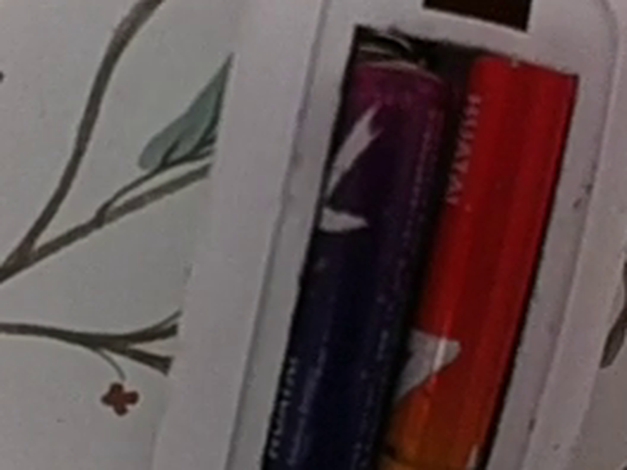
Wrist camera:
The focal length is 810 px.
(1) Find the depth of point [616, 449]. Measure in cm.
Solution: roughly 9.4 cm
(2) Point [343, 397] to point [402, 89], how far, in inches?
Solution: roughly 1.1 in
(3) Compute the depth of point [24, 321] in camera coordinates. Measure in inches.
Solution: roughly 3.7 in
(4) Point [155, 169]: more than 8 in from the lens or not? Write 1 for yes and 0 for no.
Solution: 0
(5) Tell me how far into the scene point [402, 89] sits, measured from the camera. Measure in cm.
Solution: roughly 7.0 cm
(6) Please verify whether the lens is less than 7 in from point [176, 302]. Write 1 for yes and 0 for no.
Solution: 1
